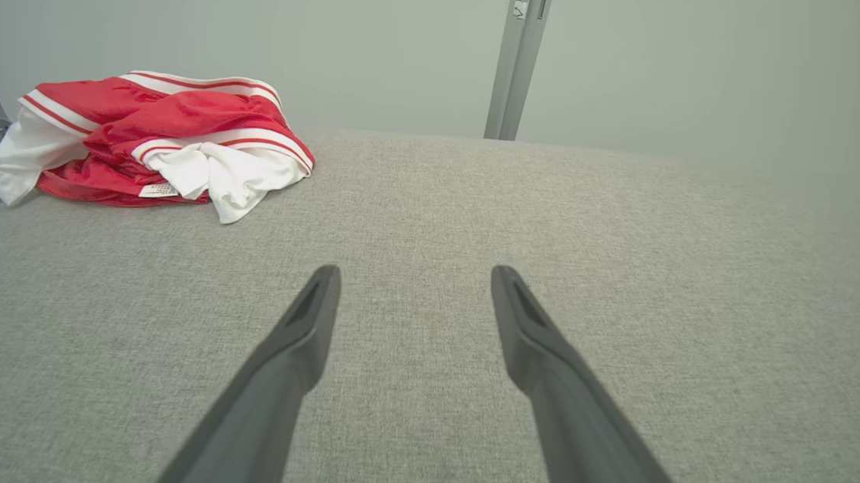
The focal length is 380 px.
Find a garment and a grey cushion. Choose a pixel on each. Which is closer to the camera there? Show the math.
Garment: at (142, 139), depth ~ 29.3 cm
Grey cushion: at (707, 273), depth ~ 25.8 cm
Compare the depths: 25.8 < 29.3
Closer to the camera: grey cushion
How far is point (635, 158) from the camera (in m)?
0.437
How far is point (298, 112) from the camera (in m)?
0.734
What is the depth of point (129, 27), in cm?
63.7
